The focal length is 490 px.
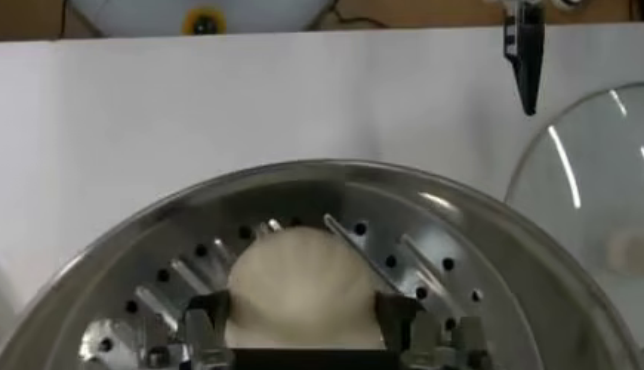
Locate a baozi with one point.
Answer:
[299, 287]

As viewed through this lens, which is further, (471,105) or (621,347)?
(471,105)

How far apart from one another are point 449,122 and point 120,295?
31.4 centimetres

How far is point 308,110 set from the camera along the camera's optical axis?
41.4cm

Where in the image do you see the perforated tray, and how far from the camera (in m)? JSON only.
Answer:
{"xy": [119, 342], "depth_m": 0.236}

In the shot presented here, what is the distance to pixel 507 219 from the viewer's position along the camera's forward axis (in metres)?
0.206

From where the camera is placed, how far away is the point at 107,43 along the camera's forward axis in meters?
0.380

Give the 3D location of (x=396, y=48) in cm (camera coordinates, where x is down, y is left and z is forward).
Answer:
(-11.7, -6.3, 43.1)

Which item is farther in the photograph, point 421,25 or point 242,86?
point 421,25

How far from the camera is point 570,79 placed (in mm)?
465

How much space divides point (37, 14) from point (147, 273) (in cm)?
107.4

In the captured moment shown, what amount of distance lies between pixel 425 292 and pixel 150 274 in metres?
0.147

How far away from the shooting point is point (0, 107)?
1.189ft

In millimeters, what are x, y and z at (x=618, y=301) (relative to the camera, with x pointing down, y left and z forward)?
(104, -263, 459)

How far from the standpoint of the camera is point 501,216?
0.671 ft

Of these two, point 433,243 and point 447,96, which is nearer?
point 433,243

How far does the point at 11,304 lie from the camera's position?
36.2 centimetres

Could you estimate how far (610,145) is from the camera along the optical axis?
0.469 metres

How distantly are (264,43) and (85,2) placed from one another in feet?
2.160
